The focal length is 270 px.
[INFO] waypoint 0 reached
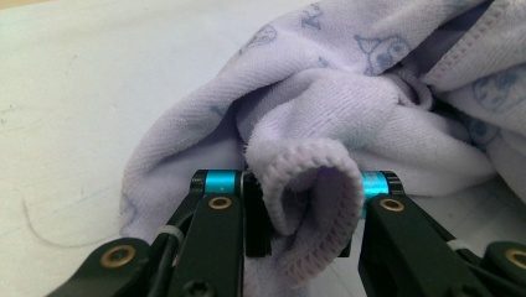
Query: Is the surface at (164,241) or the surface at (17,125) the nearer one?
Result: The surface at (164,241) is the nearer one.
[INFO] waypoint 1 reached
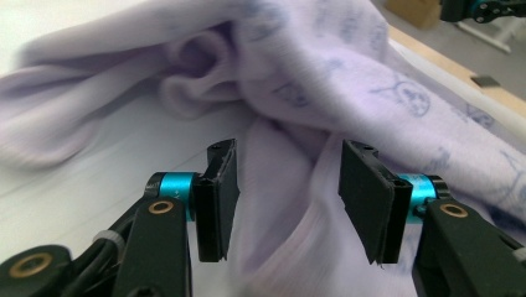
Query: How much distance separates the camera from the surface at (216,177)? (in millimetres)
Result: It's about 76mm away.
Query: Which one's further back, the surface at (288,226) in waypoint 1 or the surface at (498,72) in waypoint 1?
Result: The surface at (498,72) in waypoint 1 is the farther one.
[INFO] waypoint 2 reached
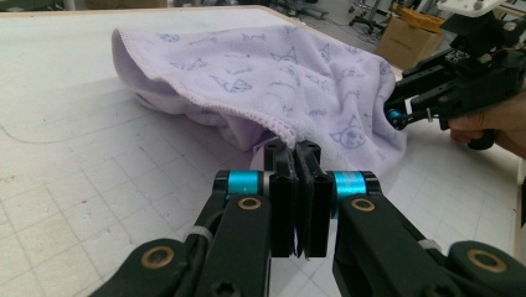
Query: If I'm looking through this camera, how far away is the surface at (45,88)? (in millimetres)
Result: It's 221mm away.
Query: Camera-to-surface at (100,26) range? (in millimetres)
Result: Looks like 332mm.
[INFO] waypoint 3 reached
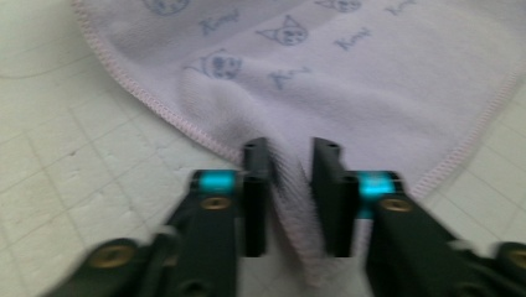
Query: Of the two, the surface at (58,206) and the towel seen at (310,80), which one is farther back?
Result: The towel seen at (310,80), it's more distant.
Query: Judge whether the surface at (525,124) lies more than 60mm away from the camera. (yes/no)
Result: yes
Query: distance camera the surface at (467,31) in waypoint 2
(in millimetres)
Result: About 219mm.
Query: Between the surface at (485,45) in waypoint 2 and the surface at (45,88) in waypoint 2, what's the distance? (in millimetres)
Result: They're about 369mm apart.
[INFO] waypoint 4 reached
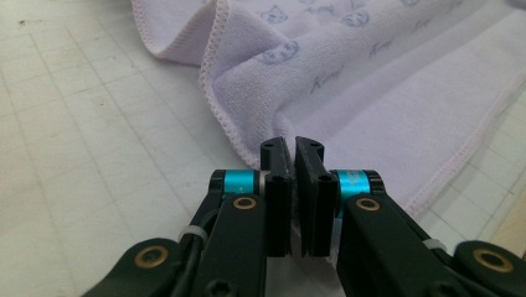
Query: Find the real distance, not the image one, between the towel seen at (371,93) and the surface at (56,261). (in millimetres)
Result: Best guess: 166mm.
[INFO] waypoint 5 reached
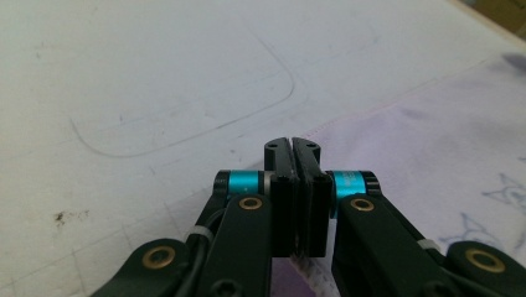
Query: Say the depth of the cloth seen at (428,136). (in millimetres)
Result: The cloth seen at (428,136) sits about 201mm away.
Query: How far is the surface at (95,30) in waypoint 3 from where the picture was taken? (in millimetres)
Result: Around 125mm.
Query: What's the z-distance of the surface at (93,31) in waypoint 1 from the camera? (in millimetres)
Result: The surface at (93,31) in waypoint 1 sits about 124mm away.
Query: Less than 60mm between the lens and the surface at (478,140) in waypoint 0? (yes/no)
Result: no
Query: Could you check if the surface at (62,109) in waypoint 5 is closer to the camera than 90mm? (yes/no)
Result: no
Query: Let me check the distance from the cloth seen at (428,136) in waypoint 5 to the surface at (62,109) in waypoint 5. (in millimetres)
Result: Roughly 241mm in a straight line.
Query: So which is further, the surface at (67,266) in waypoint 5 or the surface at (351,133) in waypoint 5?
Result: The surface at (351,133) in waypoint 5 is the more distant one.
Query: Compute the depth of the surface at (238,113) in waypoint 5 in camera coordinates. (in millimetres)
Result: Around 173mm.
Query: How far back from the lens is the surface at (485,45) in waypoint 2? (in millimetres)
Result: Close to 224mm.
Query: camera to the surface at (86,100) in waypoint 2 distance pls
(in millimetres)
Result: Somewhere near 221mm.
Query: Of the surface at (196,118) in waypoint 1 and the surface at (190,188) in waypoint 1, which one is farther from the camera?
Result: The surface at (196,118) in waypoint 1, it's more distant.
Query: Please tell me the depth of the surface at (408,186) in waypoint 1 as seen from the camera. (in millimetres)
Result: Around 68mm.
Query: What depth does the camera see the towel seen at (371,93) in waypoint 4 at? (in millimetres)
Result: Close to 160mm.
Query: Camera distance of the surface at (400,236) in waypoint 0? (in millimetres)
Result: About 60mm from the camera.
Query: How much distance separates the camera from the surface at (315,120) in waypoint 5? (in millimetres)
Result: Maybe 184mm.
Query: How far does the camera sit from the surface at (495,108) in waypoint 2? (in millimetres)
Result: About 239mm from the camera.
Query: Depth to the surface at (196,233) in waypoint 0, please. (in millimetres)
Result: It's roughly 61mm from the lens.
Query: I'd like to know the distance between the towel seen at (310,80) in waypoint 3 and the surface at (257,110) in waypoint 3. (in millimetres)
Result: Around 34mm.
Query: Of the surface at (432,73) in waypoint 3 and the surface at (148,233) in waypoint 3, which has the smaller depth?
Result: Pretty sure it's the surface at (148,233) in waypoint 3.
